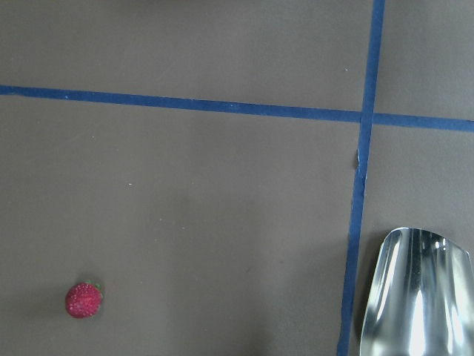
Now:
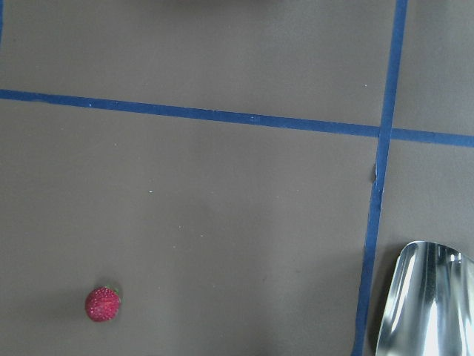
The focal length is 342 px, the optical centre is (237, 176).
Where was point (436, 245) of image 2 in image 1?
[420, 232]
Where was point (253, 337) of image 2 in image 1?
[238, 330]
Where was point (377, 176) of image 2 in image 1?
[360, 162]
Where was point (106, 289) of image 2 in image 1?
[86, 285]
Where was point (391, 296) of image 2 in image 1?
[375, 284]
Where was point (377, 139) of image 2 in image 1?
[359, 124]
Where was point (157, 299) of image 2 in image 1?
[139, 293]
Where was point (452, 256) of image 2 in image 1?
[437, 243]
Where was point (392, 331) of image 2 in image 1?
[378, 319]
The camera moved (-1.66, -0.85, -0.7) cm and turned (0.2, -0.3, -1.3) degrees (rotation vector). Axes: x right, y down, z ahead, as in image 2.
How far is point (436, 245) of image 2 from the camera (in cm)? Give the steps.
In image 1: (420, 232)
Lens distortion: small
Without the rotation = (420, 232) rotated by (-0.2, 0.3, 1.3) degrees = (421, 238)
Shift in x = 421 − 436 = -15 px
Pixels from centre = 421 − 237 = 184 px
Depth = (focal length × move right − pixels from centre × move ahead) / shift = (342 × (-1.66) − 184 × (-0.7)) / (-15) = (-567.72 − (-128.8)) / (-15) = -438.92 / (-15) = 29.3 cm
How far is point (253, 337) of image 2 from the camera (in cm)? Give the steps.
In image 1: (238, 330)
Lens distortion: small
Without the rotation = (238, 330) rotated by (-0.2, 0.3, 1.3) degrees = (236, 331)
Shift in x = 236 − 253 = -17 px
Pixels from centre = 236 − 237 = -1 px
Depth = (focal length × move right − pixels from centre × move ahead) / shift = (342 × (-1.66) − (-1) × (-0.7)) / (-17) = (-567.72 − 0.7) / (-17) = -568.42 / (-17) = 33.4 cm
